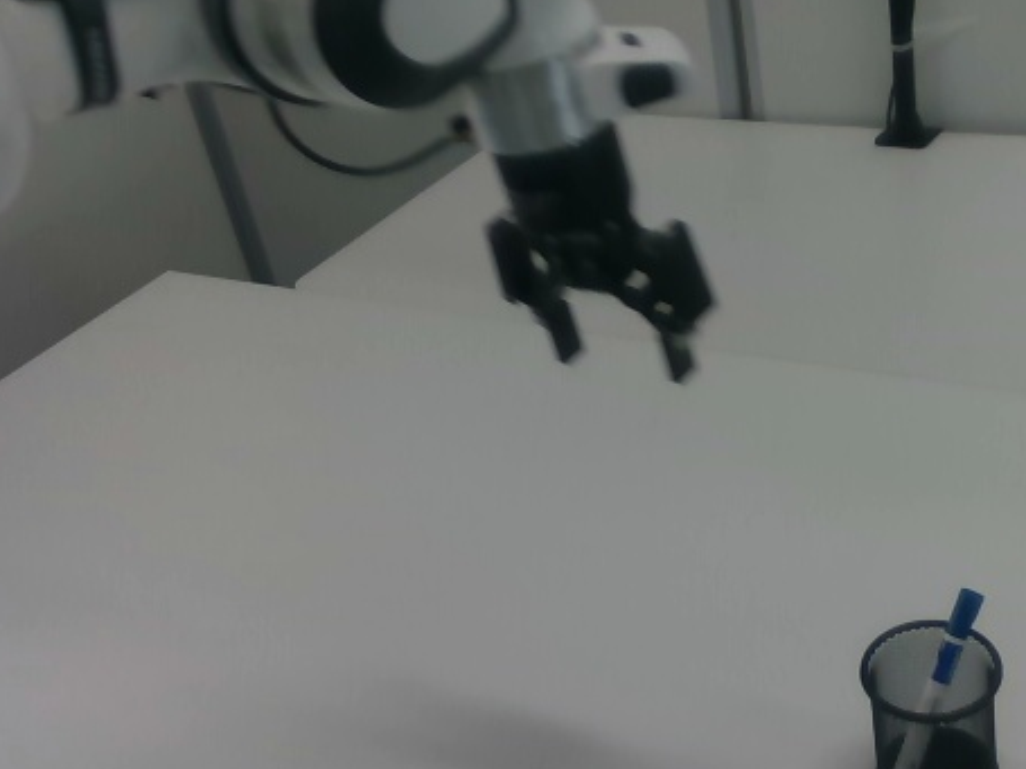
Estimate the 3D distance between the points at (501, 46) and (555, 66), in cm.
3.1
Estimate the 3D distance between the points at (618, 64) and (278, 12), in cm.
18.2
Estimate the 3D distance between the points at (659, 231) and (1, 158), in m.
0.36
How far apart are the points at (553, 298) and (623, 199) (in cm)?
11.3
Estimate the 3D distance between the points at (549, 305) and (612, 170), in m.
0.13
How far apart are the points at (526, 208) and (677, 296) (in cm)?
10.0
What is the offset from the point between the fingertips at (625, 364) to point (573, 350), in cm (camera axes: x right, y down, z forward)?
-3.6, -1.0, 2.4
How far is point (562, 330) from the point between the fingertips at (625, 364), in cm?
4.9
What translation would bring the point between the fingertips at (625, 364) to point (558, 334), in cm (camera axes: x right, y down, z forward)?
-4.5, -1.9, 0.9
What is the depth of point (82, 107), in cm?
66.2
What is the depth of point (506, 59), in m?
0.72
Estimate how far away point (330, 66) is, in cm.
64.7
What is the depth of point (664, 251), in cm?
78.4
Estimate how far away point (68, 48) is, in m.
0.64
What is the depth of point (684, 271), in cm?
79.9
